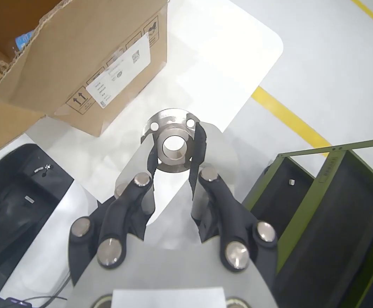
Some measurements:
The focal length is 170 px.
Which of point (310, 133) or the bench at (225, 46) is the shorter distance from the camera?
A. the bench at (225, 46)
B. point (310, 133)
A
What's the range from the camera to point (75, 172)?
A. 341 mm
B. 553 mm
A
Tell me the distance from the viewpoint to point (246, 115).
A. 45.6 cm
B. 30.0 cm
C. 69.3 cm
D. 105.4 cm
D
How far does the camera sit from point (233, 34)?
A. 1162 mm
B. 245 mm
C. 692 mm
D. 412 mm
D
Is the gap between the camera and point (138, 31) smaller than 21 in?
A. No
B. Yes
B
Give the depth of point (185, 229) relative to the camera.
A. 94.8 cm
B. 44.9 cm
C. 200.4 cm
A
